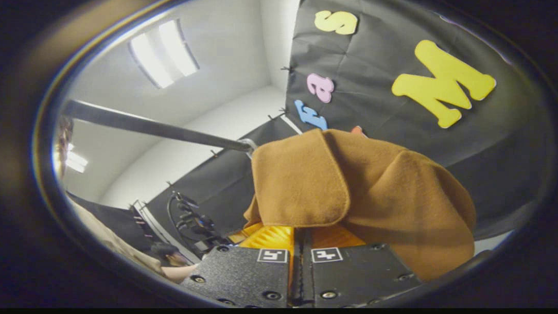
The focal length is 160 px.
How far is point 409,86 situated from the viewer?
0.322 m

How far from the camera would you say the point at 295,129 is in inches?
56.19

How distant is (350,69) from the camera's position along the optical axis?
515 millimetres

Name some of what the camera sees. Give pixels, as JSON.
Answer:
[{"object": "rail", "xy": [150, 127]}]

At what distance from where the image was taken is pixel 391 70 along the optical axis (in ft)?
1.127

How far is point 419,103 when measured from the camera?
328 mm
